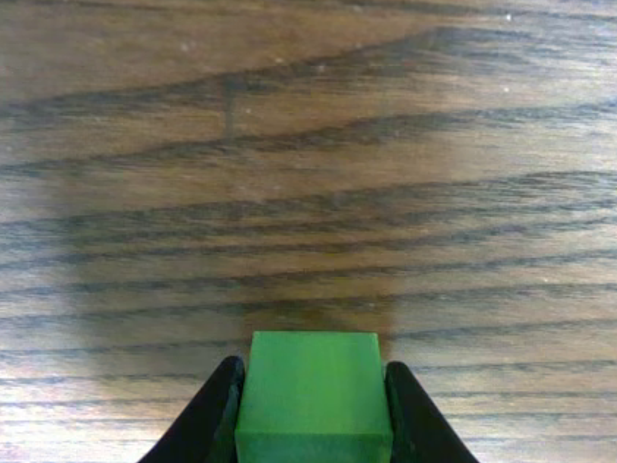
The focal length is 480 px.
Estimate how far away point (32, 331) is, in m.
0.103
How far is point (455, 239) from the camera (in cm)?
9.0
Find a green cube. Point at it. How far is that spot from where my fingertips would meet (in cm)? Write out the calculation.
Where the fingertips would meet: pixel (309, 388), depth ≈ 9.9 cm
Green cube: pixel (312, 425), depth ≈ 8.1 cm
Ahead = object depth - fingertip depth = 8.1 - 9.9 = -1.8 cm
Right of the fingertips ≈ 0.0 cm
Down from the fingertips ≈ 0.1 cm
Distance = √(ahead² + right² + down²) = √((-1.8)² + 0.0² + 0.1²) = 1.8 cm
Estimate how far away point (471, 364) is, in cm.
10.3
